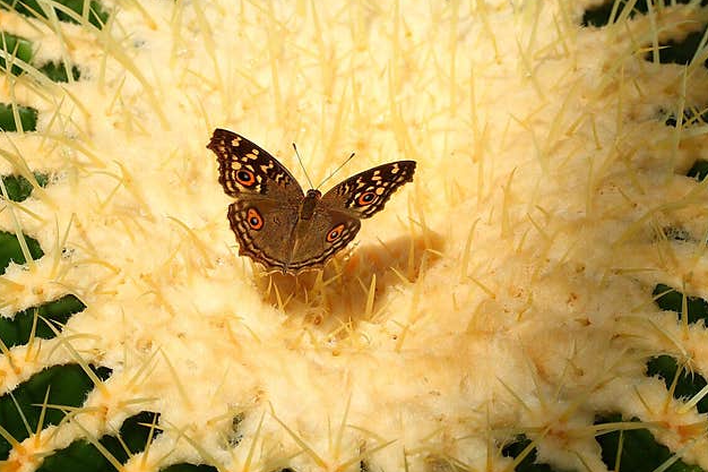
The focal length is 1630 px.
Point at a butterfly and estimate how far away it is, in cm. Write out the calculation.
Location: (291, 209)
Opposite edges: (225, 191), (381, 209)
Size in pixels = sqrt((381 - 225)^2 + (209 - 191)^2) = 157 px
Physical size: about 4.2 cm
Depth = focal length * physical size / size in pixels = 1630 * 4.2 / 157 = 43.6 cm
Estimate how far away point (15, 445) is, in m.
0.412
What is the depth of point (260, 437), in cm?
41.1
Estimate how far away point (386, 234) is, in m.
0.462
